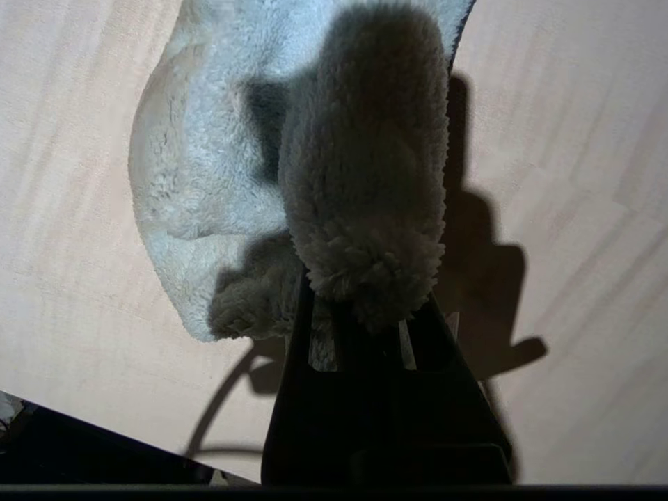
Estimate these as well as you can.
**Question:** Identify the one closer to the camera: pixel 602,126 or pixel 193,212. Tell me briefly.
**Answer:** Pixel 193,212, by the look of it.

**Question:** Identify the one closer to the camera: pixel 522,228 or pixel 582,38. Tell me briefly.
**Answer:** Pixel 582,38, by the look of it.

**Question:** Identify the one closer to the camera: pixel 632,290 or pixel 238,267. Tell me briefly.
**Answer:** Pixel 238,267, by the look of it.

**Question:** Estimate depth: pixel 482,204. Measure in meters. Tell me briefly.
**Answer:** Somewhere near 0.185 m.

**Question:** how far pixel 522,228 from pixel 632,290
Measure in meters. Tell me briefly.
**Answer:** Straight line: 0.057 m.

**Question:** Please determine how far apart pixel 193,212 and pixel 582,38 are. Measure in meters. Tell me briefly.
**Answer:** ~0.146 m

